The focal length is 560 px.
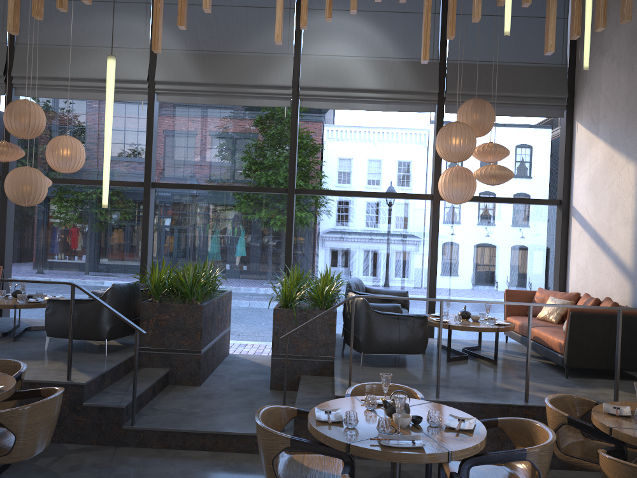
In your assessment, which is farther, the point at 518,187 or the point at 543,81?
the point at 518,187

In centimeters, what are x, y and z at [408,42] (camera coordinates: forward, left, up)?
(803, -128, 279)

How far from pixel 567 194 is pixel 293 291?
4.27m

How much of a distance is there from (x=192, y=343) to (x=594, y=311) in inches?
167

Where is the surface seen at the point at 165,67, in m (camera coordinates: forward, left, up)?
(8.08, 2.18, 2.45)

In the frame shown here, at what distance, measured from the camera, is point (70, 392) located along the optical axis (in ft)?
16.0

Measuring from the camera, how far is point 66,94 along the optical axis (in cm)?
815

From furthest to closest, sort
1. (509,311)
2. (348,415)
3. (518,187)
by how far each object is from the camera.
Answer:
1. (518,187)
2. (509,311)
3. (348,415)

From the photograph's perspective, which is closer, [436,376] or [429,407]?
[429,407]

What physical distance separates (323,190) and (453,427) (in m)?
5.09

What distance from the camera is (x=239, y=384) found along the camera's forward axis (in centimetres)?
639

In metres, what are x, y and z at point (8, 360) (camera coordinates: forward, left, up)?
(4.65, 2.55, -1.00)

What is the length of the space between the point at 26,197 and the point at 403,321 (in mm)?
4584

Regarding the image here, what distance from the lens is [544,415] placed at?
4.79 meters

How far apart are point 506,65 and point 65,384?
685cm

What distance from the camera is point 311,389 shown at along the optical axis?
18.5ft

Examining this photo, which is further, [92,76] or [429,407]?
[92,76]

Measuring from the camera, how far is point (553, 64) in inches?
314

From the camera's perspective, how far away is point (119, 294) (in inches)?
239

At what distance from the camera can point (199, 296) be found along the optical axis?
632 centimetres

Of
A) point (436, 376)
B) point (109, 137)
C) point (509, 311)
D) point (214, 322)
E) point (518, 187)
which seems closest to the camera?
point (109, 137)

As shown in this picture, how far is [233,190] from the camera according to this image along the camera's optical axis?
26.6ft

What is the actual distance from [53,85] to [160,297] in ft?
13.0
